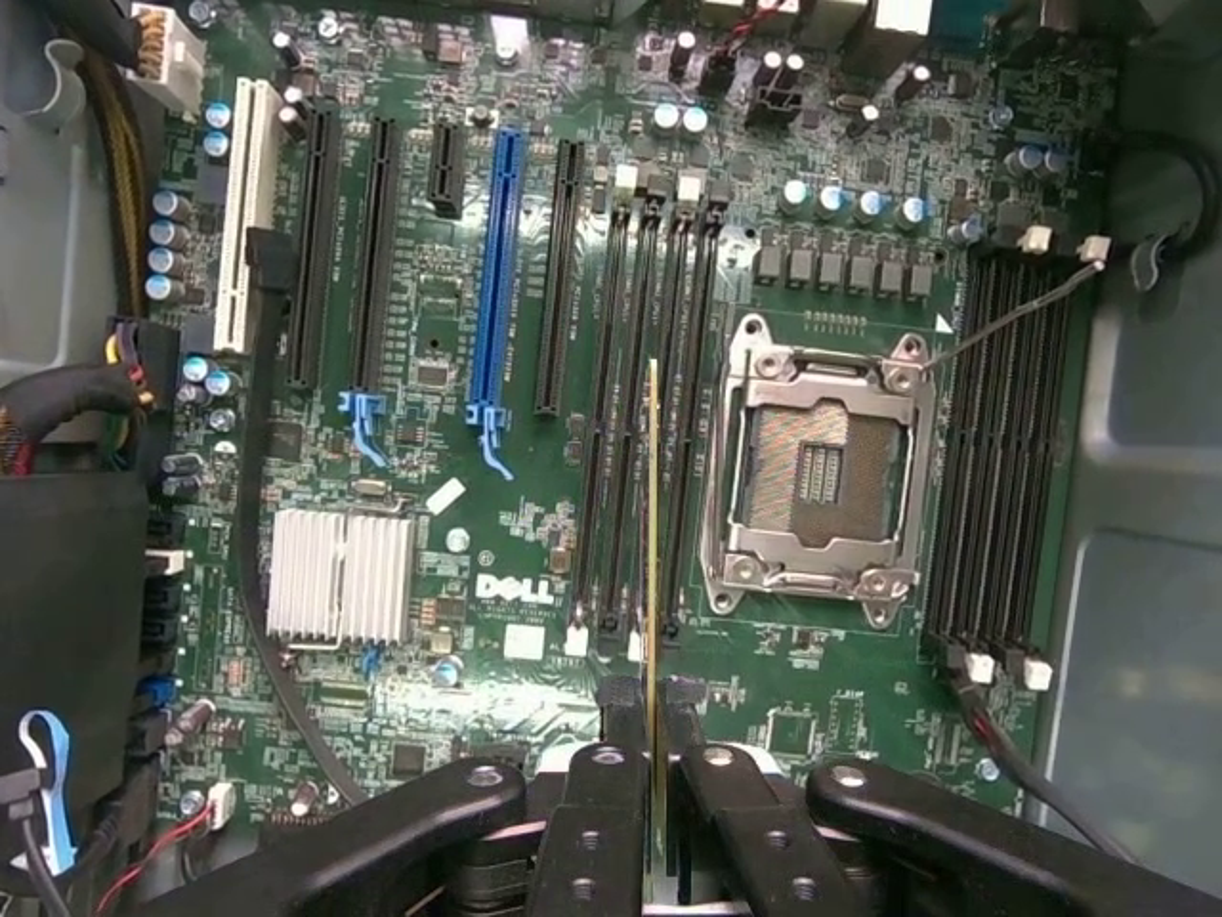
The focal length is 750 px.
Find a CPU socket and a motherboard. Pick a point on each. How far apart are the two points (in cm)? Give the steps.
CPU socket: pixel (821, 440), depth ≈ 25.9 cm
Motherboard: pixel (541, 218), depth ≈ 25.4 cm
Difference in the image plane ≈ 12.2 cm
Depth difference = 25.9 - 25.4 = 0.5 cm
Straight-line distance = √(difference in the image plane² + depth difference²) = √(12.2² + 0.5²) = 12.2 cm
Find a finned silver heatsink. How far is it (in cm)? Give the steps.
Location: (340, 568)
Opposite edges: (272, 572), (409, 582)
Apparent size = √((409 - 272)² + (582 - 572)²) = 137 px
Physical size ≈ 4.5 cm
Distance from the camera = focal length × physical size / apparent size = 750 × 4.5 / 137 = 24.6 cm
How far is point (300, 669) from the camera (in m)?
0.257
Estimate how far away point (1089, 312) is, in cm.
26.6
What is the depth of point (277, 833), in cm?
25.8
